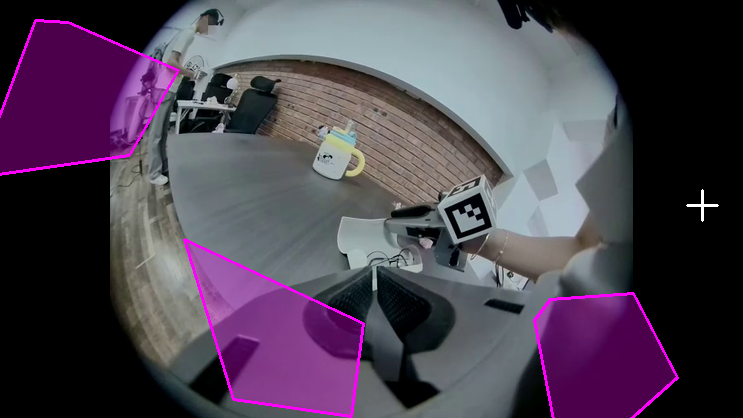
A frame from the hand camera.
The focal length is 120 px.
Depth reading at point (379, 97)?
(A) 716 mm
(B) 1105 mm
A
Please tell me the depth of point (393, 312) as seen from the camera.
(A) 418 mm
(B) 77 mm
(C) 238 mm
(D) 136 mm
B
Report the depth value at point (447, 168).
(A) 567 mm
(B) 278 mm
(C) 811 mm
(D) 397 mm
C
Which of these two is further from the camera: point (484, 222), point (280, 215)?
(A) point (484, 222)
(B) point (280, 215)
B
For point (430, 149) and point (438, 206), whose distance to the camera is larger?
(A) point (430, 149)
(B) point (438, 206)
A
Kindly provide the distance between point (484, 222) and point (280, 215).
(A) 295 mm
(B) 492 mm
A
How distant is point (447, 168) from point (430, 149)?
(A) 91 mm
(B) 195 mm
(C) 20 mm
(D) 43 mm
B
